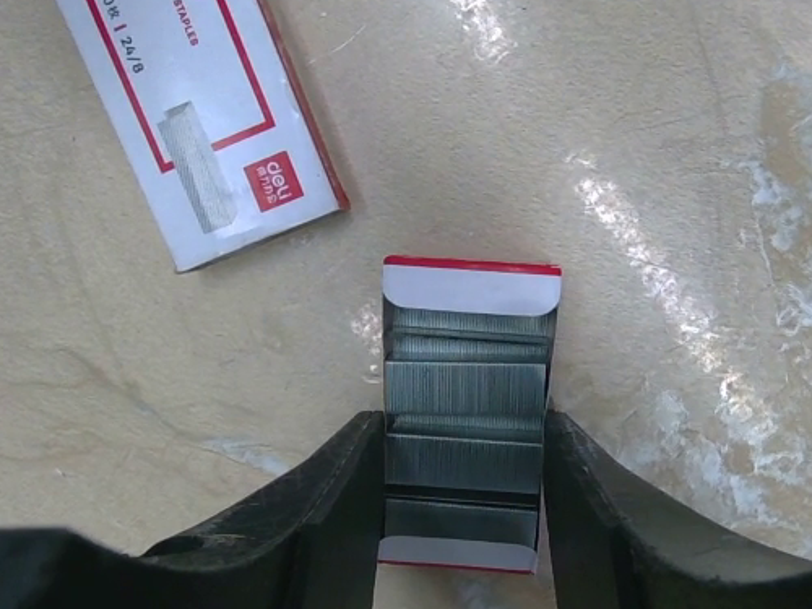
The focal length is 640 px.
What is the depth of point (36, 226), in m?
0.15
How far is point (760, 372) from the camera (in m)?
0.15
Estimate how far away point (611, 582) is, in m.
0.07
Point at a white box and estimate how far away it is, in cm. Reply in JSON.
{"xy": [174, 31], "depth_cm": 12.8}
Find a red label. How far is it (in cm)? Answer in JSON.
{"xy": [272, 176], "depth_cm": 13.3}
